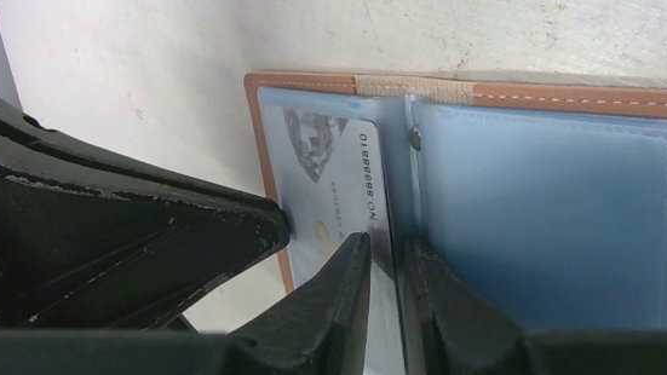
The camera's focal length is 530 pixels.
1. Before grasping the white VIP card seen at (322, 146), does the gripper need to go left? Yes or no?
Yes.
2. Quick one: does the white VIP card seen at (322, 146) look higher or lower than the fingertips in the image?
Higher.
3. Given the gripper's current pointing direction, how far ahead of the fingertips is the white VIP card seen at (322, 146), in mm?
27 mm.
